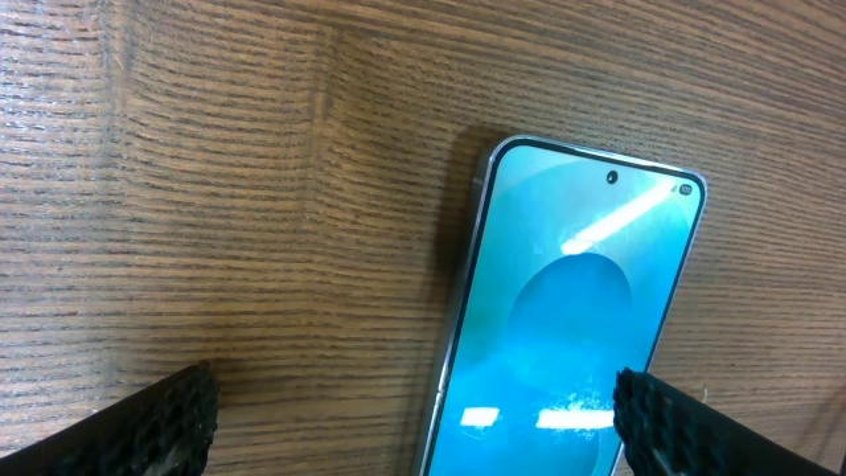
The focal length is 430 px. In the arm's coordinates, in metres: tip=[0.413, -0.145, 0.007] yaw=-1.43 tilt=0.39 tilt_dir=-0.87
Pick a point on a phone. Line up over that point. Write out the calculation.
Phone: pixel (586, 217)
Spot straight below the gripper: (396, 351)
Error right in the picture ≈ 0.048 m
Error up in the picture ≈ 0.035 m
Picture right, in the arm's axes = (cos(yaw), sin(yaw)) = (cos(-1.43), sin(-1.43)) = (0.140, -0.990)
Picture up, in the arm's axes = (-sin(yaw), cos(yaw)) = (0.990, 0.140)
Move = error right × picture right + error up × picture up = 0.048 × (0.140, -0.990) + 0.035 × (0.990, 0.140) = (0.041, -0.043) m
New position = tip + move = (0.413, -0.145) + (0.041, -0.043) = (0.454, -0.188) m
Length of the move = √(0.041² + (-0.043)²) = 0.059 m
Lined up to begin with (within 0.02 m)? 0.059 ≥ 0.02, so no
